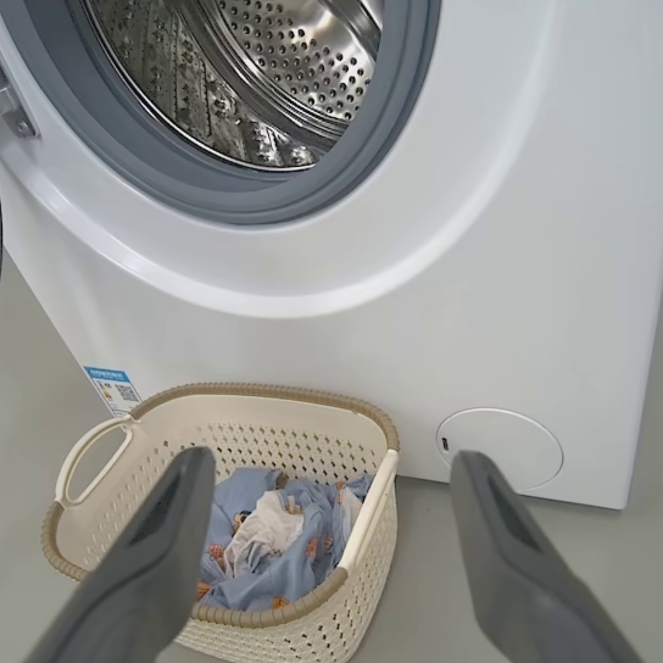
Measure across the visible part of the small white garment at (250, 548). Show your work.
Real span ≈ 6.9 cm
Opposite edges: (226, 576), (285, 509)
Apparent span = √((285 - 226)² + (576 - 509)²) = 89 px
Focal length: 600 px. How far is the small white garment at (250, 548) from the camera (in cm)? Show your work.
Distance from the camera = focal length × real span / apparent span = 600 × 6.9 / 89 = 46.5 cm
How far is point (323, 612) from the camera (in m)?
0.390
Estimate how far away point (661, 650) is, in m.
0.426
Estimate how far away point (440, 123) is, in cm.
36.1
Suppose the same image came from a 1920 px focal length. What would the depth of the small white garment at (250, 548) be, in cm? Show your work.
Distance from the camera = focal length × real span / apparent span = 1920 × 6.9 / 89 = 148.9 cm
